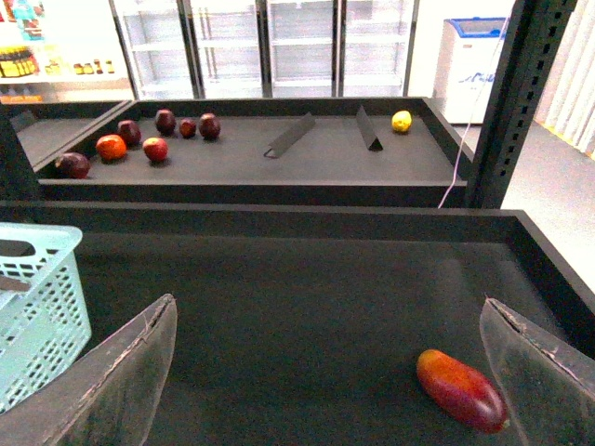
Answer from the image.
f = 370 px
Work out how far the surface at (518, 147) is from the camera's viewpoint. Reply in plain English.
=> 68.9 cm from the camera.
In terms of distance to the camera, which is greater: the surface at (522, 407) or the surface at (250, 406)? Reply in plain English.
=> Looks like the surface at (250, 406).
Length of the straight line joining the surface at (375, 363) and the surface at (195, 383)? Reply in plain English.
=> Somewhere around 26.3 cm.
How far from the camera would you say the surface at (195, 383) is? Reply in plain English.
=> About 53.0 cm from the camera.
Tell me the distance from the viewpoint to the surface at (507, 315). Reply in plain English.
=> Its depth is about 8.7 cm.
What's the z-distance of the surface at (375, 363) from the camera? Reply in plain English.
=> Around 54.7 cm.
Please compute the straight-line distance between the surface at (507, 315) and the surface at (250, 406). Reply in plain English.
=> I get 48.5 cm.
